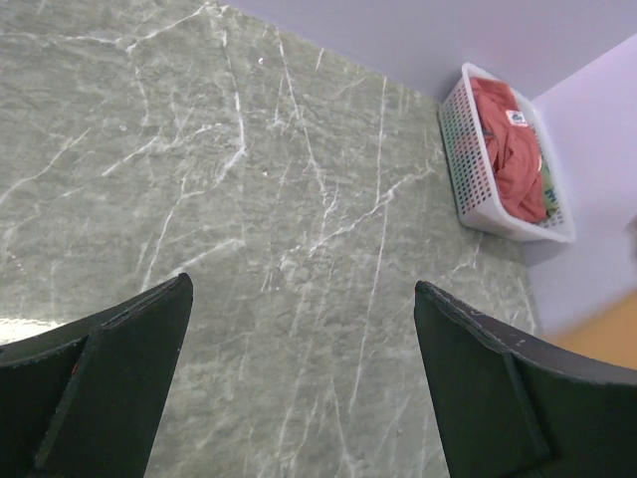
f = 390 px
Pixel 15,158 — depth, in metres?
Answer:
0.371 m
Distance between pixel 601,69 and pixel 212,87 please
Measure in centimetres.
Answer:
76.6 cm
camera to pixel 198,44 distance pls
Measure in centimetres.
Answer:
54.2 cm
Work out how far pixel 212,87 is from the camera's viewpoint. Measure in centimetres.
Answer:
52.9 cm
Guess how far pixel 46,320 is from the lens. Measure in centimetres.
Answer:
34.1 cm
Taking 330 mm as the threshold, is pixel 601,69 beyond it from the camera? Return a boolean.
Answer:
true
